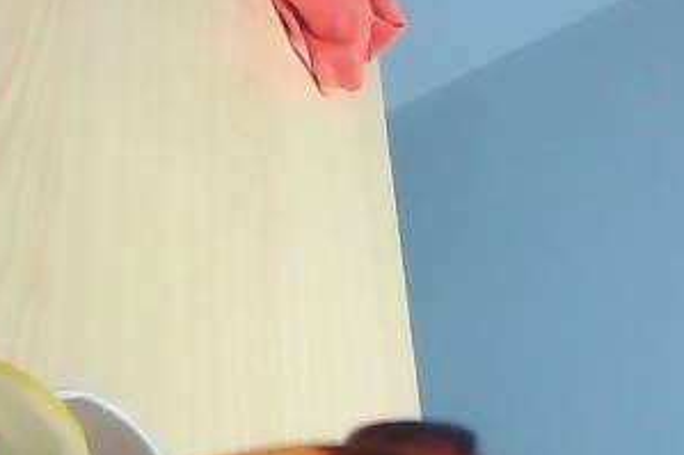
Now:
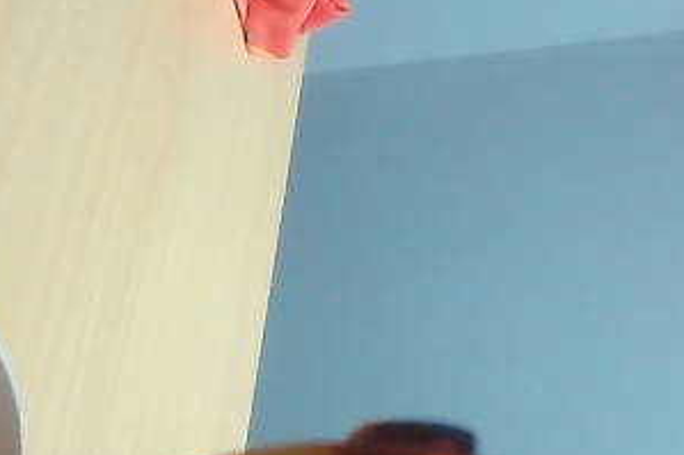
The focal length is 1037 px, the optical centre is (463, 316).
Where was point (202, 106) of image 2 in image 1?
[291, 157]
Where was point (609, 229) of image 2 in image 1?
out of view
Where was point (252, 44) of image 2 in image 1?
[324, 86]
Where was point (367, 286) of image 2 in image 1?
[517, 285]
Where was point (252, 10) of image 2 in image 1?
[315, 54]
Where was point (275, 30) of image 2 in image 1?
[342, 66]
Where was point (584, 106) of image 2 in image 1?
[680, 42]
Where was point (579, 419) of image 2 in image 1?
out of view
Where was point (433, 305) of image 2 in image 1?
[586, 283]
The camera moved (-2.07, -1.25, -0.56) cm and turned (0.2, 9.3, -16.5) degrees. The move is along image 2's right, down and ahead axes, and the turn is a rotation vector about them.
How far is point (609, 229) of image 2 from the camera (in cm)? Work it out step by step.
Same point in image 1: out of view, so can't triangulate
Estimated depth: about 217.8 cm
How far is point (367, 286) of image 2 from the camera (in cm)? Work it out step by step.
Same point in image 1: (517, 285)
Lens distortion: small
Without the rotation = (517, 285) rotated by (-0.2, -9.3, 16.5) degrees = (357, 281)
Parallax in x = 357 - 367 = -10 px
Pixels from centre = 357 - 463 = -106 px
Depth = (focal length * move right - pixels from centre * move ahead) / parallax = (1037 * (-2.07) - (-106) * (-0.56)) / (-10) = (-2146.59 - 59.36) / (-10) = -2205.95 / (-10) = 220.6 cm
